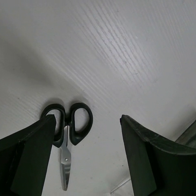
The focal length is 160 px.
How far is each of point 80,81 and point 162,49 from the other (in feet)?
0.357

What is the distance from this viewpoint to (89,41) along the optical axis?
0.166m

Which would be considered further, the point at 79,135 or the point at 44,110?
the point at 79,135

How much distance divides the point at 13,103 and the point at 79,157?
120mm

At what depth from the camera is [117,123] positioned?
0.226 m

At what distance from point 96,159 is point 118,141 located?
0.144 ft

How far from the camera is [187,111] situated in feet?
0.873

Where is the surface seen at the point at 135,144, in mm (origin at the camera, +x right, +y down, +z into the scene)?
(23, 29, 99)

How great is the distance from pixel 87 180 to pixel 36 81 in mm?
184

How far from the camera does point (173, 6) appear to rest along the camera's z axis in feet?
0.588

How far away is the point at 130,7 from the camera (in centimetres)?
16.5

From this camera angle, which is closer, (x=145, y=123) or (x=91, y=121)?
(x=91, y=121)

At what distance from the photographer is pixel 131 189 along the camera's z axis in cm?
31.2

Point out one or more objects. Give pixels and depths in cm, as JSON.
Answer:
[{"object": "handles", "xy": [87, 119], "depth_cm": 20.5}]

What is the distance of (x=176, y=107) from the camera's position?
253 mm

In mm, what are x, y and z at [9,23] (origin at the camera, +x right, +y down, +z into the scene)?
(-77, -65, 137)

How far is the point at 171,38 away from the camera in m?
0.196

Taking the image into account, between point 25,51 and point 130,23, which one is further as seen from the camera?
point 130,23
